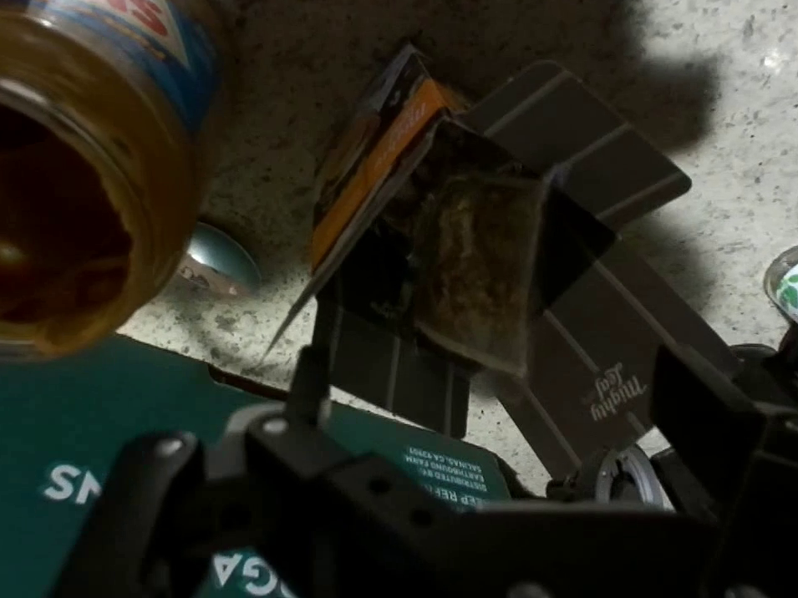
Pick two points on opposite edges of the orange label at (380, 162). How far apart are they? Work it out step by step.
Actual size: about 8.4 cm
Edges: (311, 246), (442, 87)
Size in the image = sqrt((442 - 311)^2 + (246 - 87)^2) = 206 px
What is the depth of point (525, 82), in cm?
18.4
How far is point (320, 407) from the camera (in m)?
0.13
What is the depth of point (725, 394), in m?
0.13
